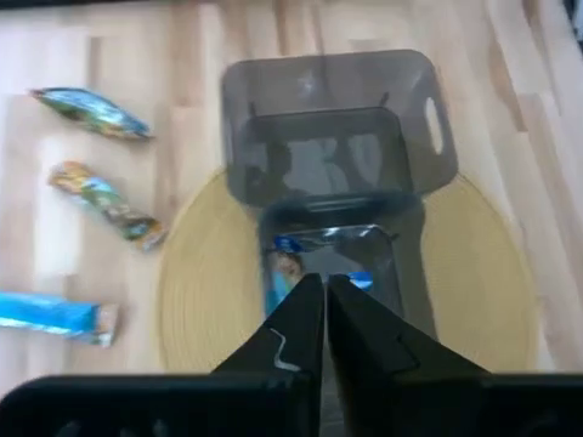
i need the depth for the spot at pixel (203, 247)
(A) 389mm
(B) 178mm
A

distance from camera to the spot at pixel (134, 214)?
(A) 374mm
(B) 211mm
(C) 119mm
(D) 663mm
A

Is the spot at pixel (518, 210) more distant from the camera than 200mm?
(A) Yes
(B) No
A

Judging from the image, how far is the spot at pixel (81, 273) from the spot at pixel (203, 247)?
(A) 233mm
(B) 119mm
B

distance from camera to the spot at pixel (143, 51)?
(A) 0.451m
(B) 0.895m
A

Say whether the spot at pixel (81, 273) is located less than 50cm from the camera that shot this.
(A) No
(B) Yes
B

